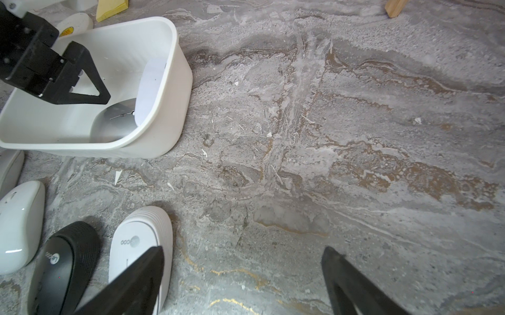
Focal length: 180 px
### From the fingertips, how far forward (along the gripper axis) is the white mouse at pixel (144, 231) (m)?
Roughly 0.058 m

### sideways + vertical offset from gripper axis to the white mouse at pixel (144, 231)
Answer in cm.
Left by 9.5 cm and down by 5.0 cm

